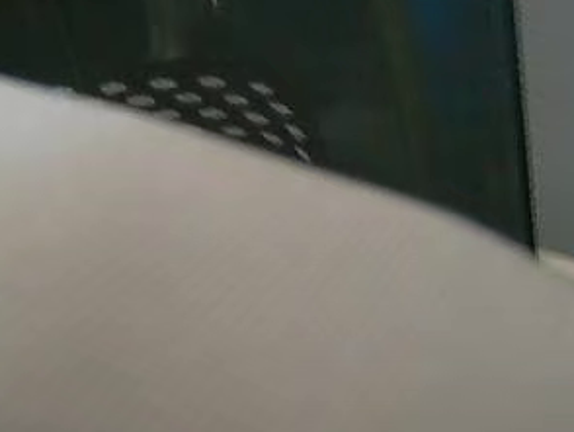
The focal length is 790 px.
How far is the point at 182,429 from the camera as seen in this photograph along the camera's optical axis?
0.07 meters

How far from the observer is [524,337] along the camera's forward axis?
83 mm

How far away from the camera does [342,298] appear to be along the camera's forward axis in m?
0.08

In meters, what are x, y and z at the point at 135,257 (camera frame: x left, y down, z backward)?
(0.014, 0.004, -0.071)

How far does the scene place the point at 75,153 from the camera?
71 mm

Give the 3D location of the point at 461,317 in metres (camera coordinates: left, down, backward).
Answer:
(-0.017, 0.010, -0.083)

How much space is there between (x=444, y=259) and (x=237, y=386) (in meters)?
0.03

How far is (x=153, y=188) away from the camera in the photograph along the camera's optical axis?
0.07m

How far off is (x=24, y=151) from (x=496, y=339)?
0.05 meters

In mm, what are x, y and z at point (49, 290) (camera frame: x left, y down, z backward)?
(20, 6, -66)

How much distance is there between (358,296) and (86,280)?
0.03 m

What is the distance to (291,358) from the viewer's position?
0.07m

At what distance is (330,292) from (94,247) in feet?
0.08

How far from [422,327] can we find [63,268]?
0.120 ft

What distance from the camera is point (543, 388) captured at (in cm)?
8.2

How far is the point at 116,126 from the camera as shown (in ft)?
0.24

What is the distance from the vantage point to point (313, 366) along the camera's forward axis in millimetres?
75
